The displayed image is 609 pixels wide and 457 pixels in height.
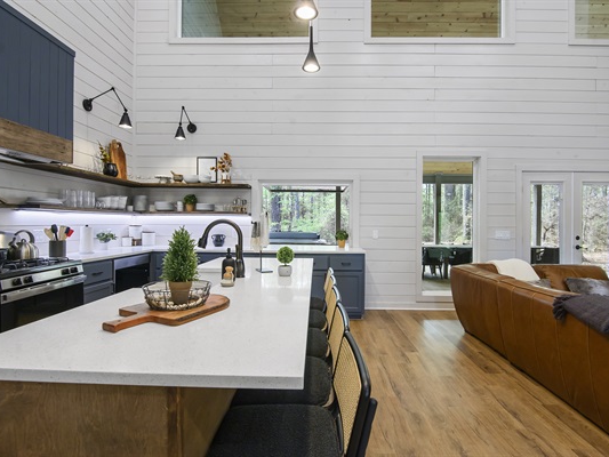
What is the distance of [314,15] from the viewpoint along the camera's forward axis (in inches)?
102

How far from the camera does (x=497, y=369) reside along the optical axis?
2.80m

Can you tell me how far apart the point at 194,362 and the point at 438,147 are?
15.7 feet

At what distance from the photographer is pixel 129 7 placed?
4878 mm

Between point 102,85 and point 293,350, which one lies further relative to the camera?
point 102,85

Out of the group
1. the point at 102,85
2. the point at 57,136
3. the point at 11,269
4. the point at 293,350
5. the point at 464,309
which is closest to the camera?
the point at 293,350

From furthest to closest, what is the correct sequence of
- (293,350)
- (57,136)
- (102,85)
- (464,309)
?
1. (102,85)
2. (464,309)
3. (57,136)
4. (293,350)

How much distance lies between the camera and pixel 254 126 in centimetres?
492

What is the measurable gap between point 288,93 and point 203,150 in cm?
149

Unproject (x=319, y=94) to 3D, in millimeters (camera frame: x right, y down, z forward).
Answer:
(221, -1958, 4883)

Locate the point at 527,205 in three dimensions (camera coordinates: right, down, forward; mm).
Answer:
(3236, -340, 4800)

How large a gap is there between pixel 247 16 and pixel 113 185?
317 cm

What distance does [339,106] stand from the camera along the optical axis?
4873 millimetres

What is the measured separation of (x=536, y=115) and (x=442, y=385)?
4260mm

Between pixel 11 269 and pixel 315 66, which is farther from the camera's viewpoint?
pixel 315 66

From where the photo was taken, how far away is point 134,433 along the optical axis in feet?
2.70

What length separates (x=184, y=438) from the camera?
33.6 inches

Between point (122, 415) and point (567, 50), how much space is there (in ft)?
21.6

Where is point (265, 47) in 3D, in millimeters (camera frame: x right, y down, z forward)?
(-566, -2661, 4938)

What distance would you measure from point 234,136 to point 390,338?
136 inches

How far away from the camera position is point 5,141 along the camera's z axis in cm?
240

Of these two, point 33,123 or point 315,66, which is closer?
point 33,123

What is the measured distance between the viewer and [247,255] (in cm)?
430
